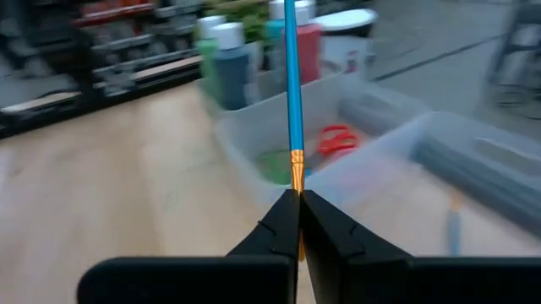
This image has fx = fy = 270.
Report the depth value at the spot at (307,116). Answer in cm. 37.6 cm.
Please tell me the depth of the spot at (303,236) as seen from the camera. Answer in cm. 9.1 cm.
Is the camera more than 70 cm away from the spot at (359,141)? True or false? False.
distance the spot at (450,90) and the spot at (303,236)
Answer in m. 2.548 m.
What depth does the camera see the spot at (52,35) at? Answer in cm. 47.5 cm.
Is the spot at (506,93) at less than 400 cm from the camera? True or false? True.
